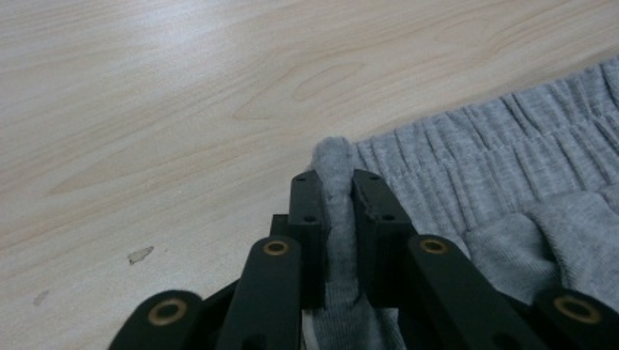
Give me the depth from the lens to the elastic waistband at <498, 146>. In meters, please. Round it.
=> 0.12
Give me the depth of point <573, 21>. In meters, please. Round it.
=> 0.16
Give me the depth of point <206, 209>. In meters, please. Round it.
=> 0.12
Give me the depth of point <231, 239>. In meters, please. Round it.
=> 0.11
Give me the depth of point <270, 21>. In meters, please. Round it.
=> 0.15
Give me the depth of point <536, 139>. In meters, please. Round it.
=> 0.12
